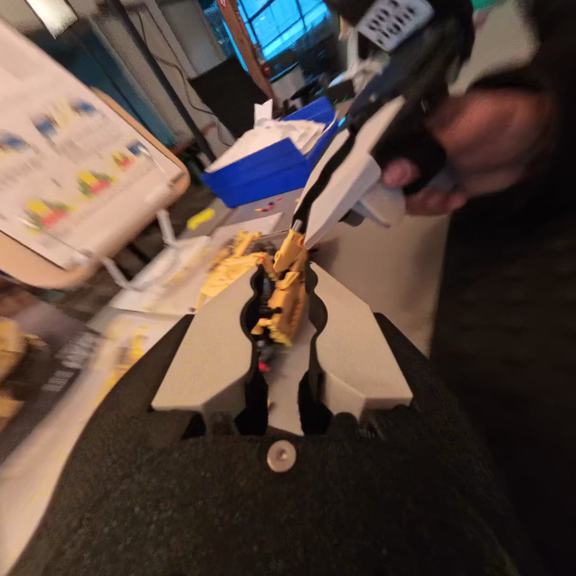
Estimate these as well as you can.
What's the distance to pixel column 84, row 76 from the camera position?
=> 319.6 centimetres
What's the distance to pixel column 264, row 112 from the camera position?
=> 60.9 centimetres
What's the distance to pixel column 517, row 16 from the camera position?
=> 61.9 centimetres
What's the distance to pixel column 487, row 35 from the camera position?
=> 63.0 centimetres
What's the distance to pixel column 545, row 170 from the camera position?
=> 17.9 centimetres
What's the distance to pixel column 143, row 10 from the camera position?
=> 352.7 centimetres
